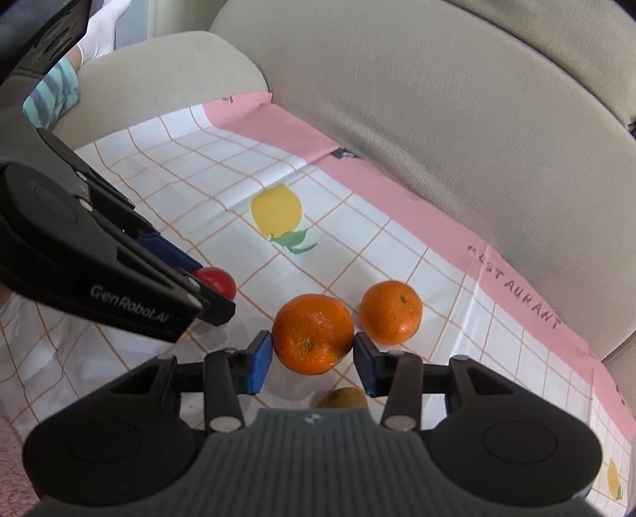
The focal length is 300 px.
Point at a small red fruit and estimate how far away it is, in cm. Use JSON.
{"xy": [217, 278], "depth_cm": 16.8}
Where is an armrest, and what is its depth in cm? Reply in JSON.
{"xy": [138, 83], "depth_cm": 31.4}
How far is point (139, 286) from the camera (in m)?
0.08
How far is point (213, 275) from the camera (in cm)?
16.9
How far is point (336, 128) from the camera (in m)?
0.41
